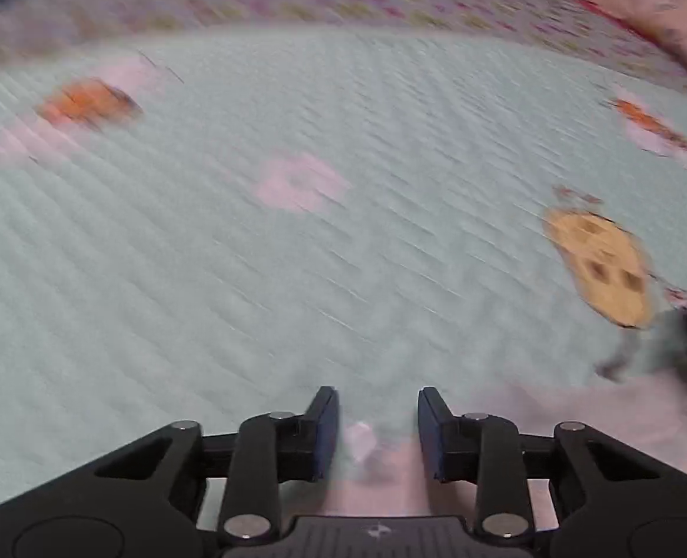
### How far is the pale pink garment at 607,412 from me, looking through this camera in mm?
157 millimetres

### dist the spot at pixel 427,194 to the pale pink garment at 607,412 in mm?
151 millimetres

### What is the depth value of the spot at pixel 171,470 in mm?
73 millimetres

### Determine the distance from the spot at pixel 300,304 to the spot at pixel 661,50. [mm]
1119 millimetres

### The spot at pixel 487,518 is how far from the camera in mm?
59 millimetres

